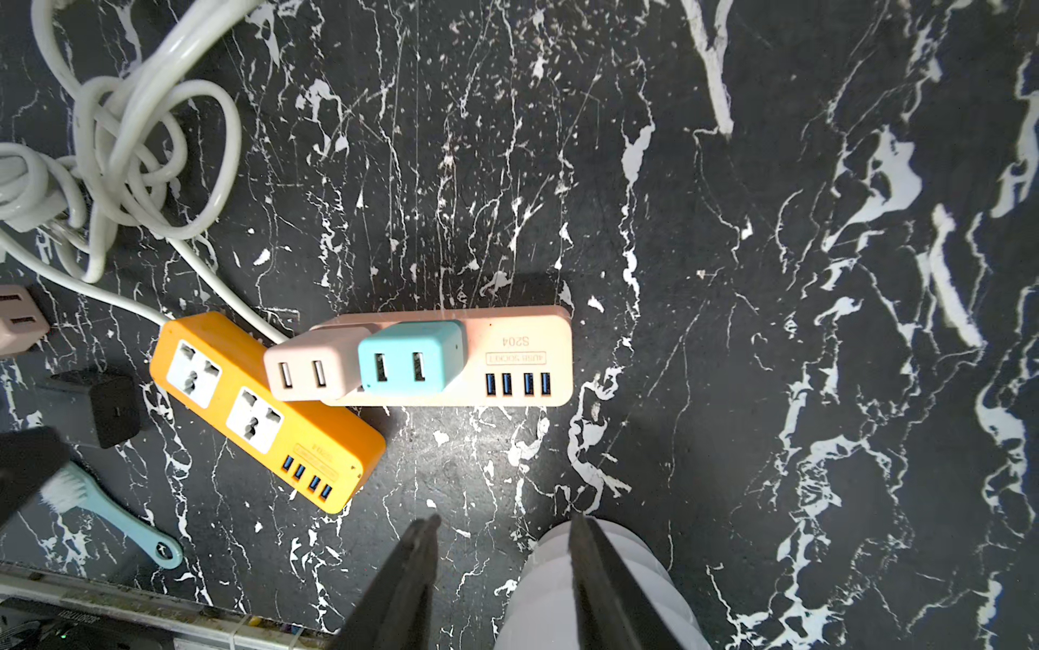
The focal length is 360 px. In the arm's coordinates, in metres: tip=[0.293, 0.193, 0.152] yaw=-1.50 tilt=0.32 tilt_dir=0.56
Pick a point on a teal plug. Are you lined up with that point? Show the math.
Teal plug: at (413, 357)
Where the gripper would land: (537, 392)
Gap right in the image ≈ -0.051 m
Gap up in the image ≈ 0.027 m
Image right, in the arm's axes = (cos(yaw), sin(yaw)) = (cos(-1.50), sin(-1.50)) = (0.071, -0.997)
Image up, in the arm's axes = (-sin(yaw), cos(yaw)) = (0.997, 0.071)
Move = gap right × image right + gap up × image up = -0.051 × (0.071, -0.997) + 0.027 × (0.997, 0.071) = (0.023, 0.053) m
Goal = tip + move = (0.293, 0.193) + (0.023, 0.053) = (0.316, 0.246) m
Distance to move = √(0.023² + 0.053²) = 0.058 m
Lined up (within 0.02 m)? 0.058 ≥ 0.02, so no
